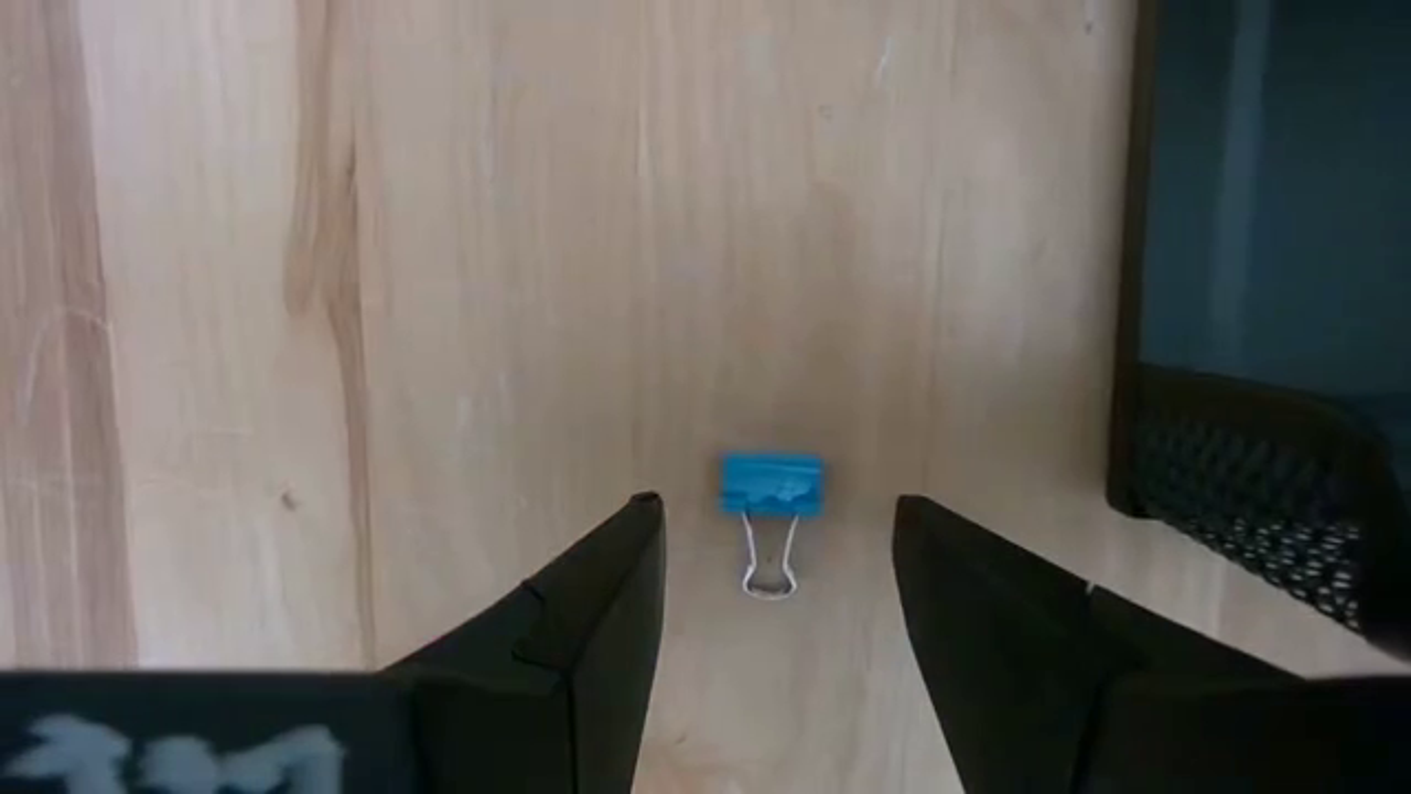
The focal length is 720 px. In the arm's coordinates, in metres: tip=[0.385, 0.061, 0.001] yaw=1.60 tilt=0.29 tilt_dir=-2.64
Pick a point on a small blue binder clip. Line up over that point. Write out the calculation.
Small blue binder clip: pixel (774, 486)
Going straight down, the gripper lands at: (778, 514)
Gap right in the image ≈ -0.001 m
Gap up in the image ≈ 0.005 m
Image right, in the arm's axes = (cos(yaw), sin(yaw)) = (cos(1.60), sin(1.60)) = (-0.029, 1.000)
Image up, in the arm's axes = (-sin(yaw), cos(yaw)) = (-1.000, -0.029)
Move = gap right × image right + gap up × image up = -0.001 × (-0.029, 1.000) + 0.005 × (-1.000, -0.029) = (-0.005, -0.001) m
New position = tip + move = (0.385, 0.061) + (-0.005, -0.001) = (0.380, 0.060) m
Distance to move = √((-0.005)² + (-0.001)²) = 0.005 m
Lined up before the move (within 0.02 m)? 0.005 < 0.02, so yes
